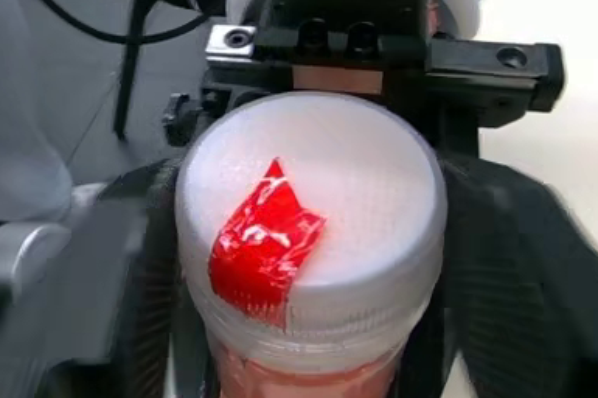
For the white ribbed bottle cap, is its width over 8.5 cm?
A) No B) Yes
A)
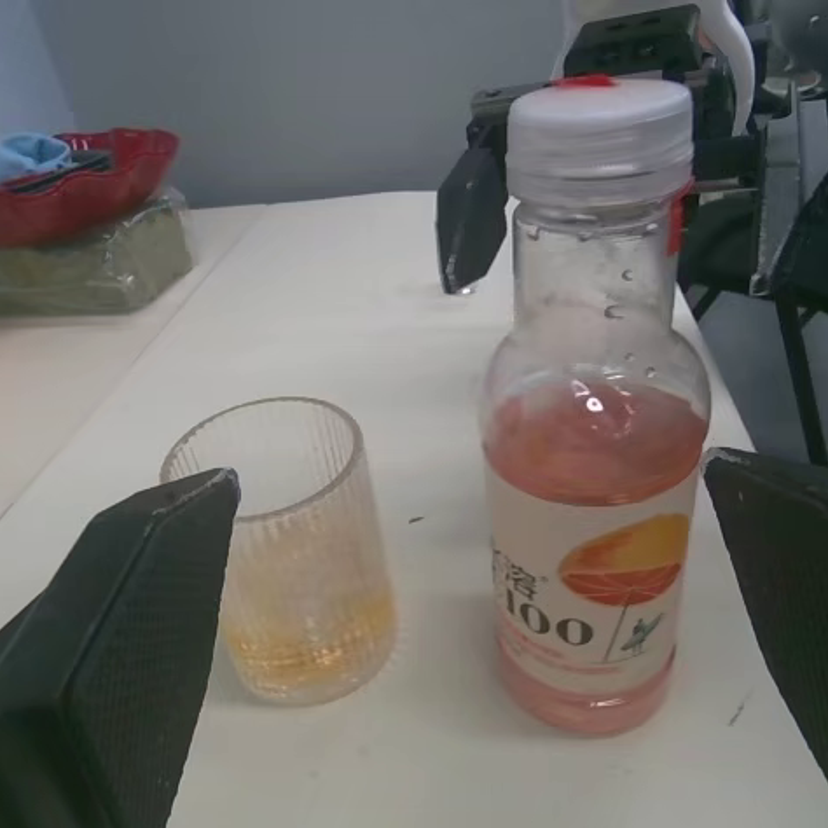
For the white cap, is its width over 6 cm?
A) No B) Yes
A)
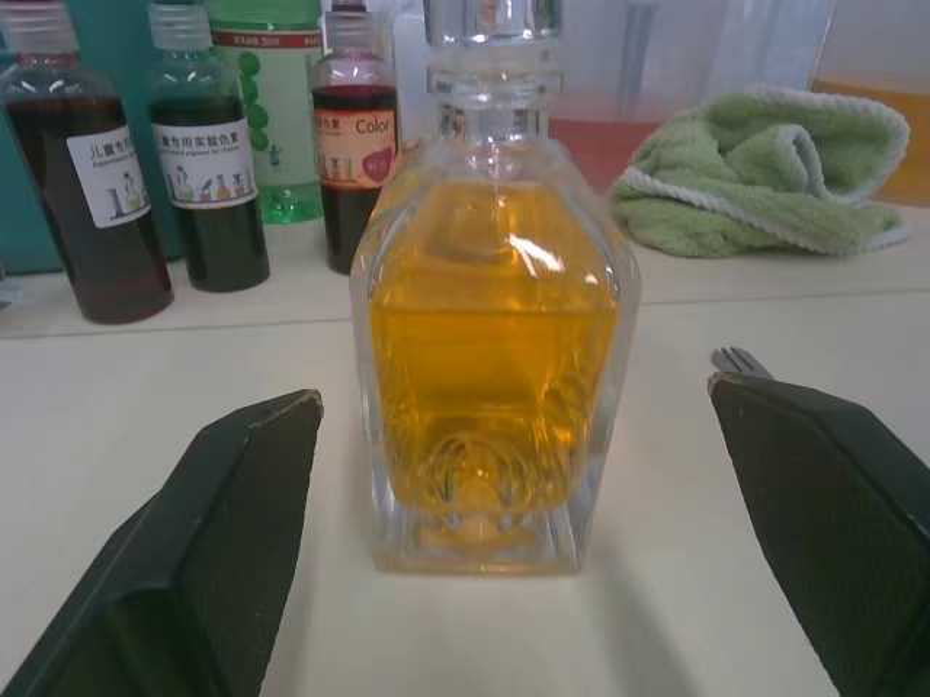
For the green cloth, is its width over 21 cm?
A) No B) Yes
A)
